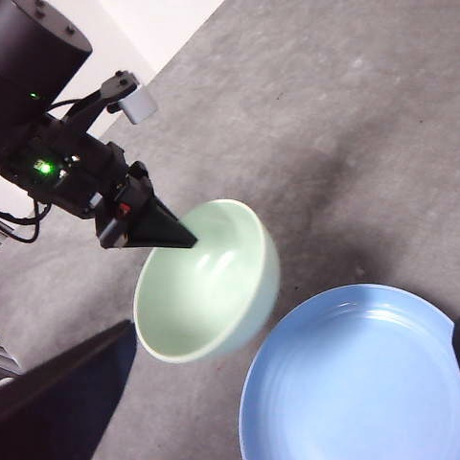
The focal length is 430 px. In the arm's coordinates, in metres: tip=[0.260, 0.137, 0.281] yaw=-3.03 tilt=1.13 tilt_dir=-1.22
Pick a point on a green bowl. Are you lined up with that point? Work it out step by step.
Green bowl: at (206, 296)
Where the gripper would land if lowered vertically: below the image
Error right in the image: about -0.170 m
Error up in the image: about 0.148 m
Image right, in the arm's axes = (cos(yaw), sin(yaw)) = (cos(-3.03), sin(-3.03)) = (-0.994, -0.111)
Image up, in the arm's axes = (-sin(yaw), cos(yaw)) = (0.111, -0.994)
Move = error right * image right + error up * image up = -0.170 * (-0.994, -0.111) + 0.148 * (0.111, -0.994) = (0.185, -0.128) m
New position = tip + move = (0.260, 0.137) + (0.185, -0.128) = (0.445, 0.009) m
Length of the move = sqrt(0.185^2 + (-0.128)^2) = 0.225 m
Lined up (within 0.02 m)? 0.225 >= 0.02, so no
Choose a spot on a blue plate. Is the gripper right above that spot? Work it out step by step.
Blue plate: at (354, 379)
Where the gripper would land if lowered vertically: below the image
Error right in the image: about -0.060 m
Error up in the image: about 0.081 m
Image right, in the arm's axes = (cos(yaw), sin(yaw)) = (cos(-3.03), sin(-3.03)) = (-0.994, -0.111)
Image up, in the arm's axes = (-sin(yaw), cos(yaw)) = (0.111, -0.994)
Move = error right * image right + error up * image up = -0.060 * (-0.994, -0.111) + 0.081 * (0.111, -0.994) = (0.069, -0.074) m
New position = tip + move = (0.260, 0.137) + (0.069, -0.074) = (0.329, 0.063) m
Length of the move = sqrt(0.069^2 + (-0.074)^2) = 0.101 m
Lined up (within 0.02 m)? 0.101 >= 0.02, so no
